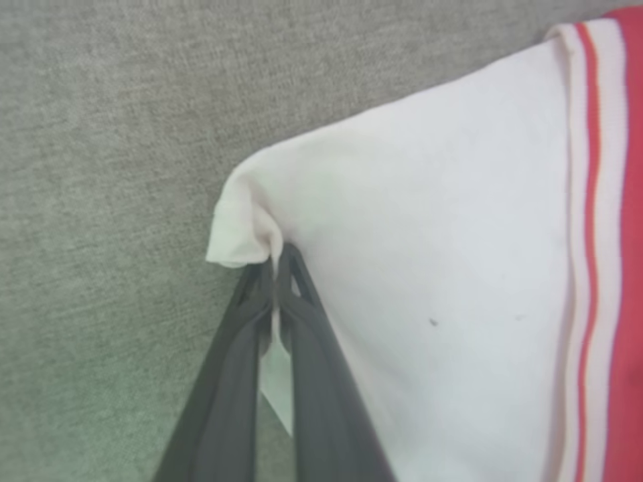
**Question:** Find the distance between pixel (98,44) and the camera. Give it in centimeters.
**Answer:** Around 7.2 cm.

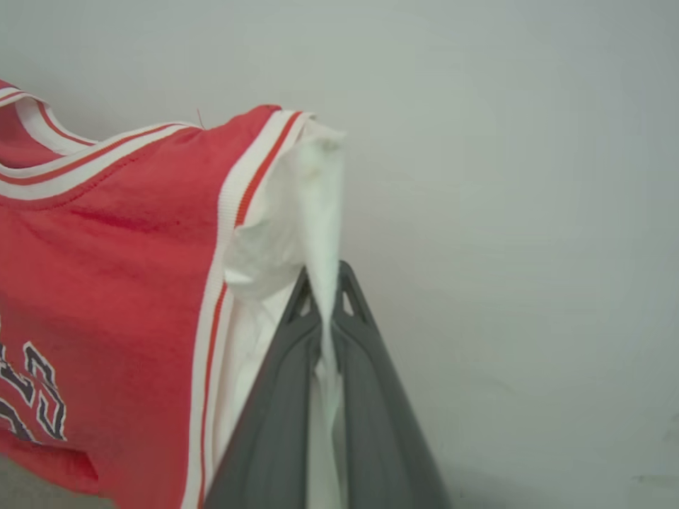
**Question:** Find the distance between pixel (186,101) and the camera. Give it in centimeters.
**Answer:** Around 24.9 cm.

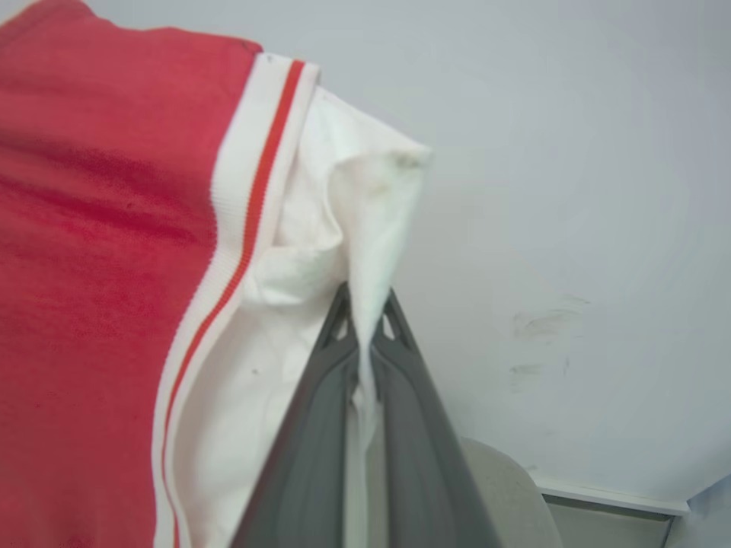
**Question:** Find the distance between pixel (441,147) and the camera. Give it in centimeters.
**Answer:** Around 39.4 cm.

